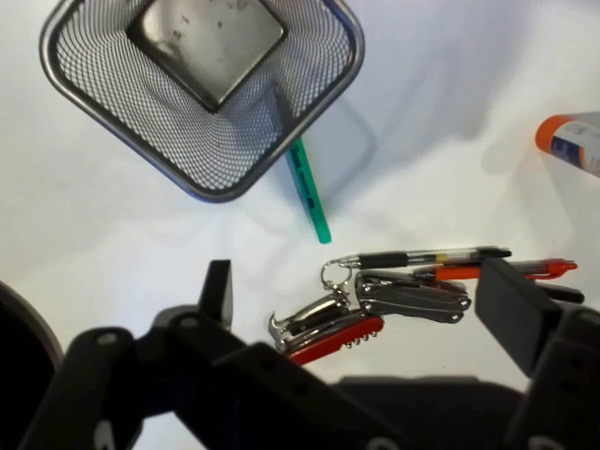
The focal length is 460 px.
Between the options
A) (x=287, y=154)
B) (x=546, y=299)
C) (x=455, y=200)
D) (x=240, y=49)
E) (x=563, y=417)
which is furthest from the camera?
(x=455, y=200)

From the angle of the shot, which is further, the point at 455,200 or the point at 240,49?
the point at 455,200

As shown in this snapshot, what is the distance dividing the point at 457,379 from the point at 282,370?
397mm

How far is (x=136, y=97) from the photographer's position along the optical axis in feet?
0.71

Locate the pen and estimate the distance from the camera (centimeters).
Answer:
(310, 190), 32.2 centimeters

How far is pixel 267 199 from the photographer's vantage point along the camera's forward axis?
32.8 cm

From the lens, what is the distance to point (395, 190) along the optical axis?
34.2 cm

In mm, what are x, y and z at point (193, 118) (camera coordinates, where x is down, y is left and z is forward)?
(-61, 61, 258)

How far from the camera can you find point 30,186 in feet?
0.97

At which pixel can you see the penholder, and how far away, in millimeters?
(215, 140), 243 millimeters

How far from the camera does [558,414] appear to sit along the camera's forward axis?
79 millimetres

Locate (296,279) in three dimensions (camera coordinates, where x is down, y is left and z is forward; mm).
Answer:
(43, 3, 362)

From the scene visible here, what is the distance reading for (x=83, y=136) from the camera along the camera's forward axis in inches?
11.27

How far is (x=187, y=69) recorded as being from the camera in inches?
10.95

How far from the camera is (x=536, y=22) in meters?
0.30

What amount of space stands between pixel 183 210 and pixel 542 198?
0.893 ft

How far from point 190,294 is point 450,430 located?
0.29 meters

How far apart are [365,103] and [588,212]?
20.9 cm

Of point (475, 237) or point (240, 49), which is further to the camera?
point (475, 237)
